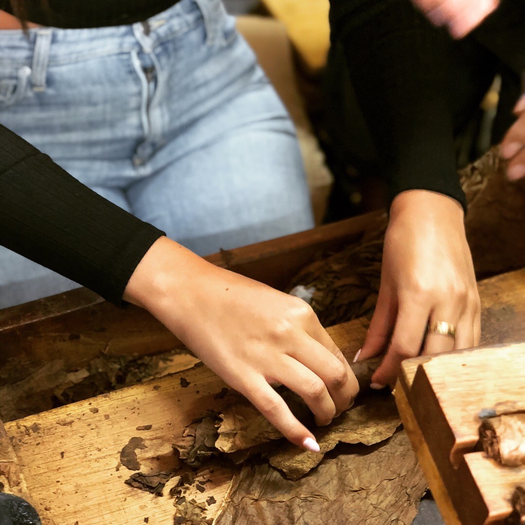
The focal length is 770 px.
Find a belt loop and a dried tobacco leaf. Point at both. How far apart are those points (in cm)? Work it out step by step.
Belt loop: at (41, 59), depth ≈ 69.1 cm
Dried tobacco leaf: at (259, 428), depth ≈ 55.4 cm
Difference in the image plane ≈ 36.2 cm
Depth difference = 69.1 - 55.4 = 13.7 cm
Straight-line distance = √(difference in the image plane² + depth difference²) = √(36.2² + 13.7²) = 38.7 cm
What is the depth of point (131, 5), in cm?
70.9
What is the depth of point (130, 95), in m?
0.736
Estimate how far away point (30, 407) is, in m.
0.654
